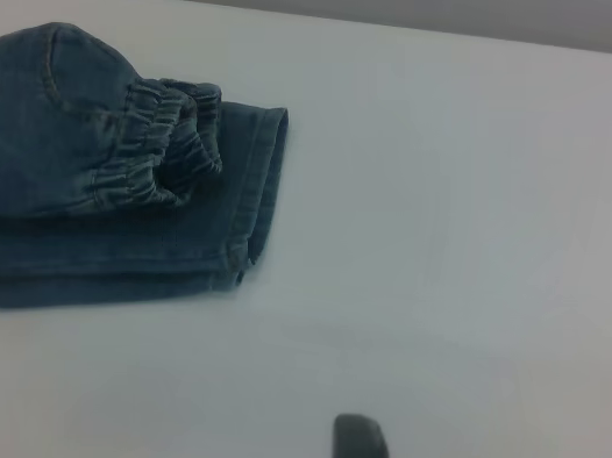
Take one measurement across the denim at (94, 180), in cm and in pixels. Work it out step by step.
Real size: about 19.4 cm
Endpoints: (46, 304), (137, 74)
Size in the image = sqrt((137 - 46)^2 + (304 - 74)^2) = 247 px
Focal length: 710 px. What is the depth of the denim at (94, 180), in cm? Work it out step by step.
Distance = focal length * real size / size in the image = 710 * 19.4 / 247 = 55.8 cm
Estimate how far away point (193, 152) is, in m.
0.545
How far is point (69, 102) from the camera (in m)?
0.558
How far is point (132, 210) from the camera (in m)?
0.533
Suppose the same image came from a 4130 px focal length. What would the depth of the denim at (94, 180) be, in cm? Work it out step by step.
Distance = focal length * real size / size in the image = 4130 * 19.4 / 247 = 324.4 cm
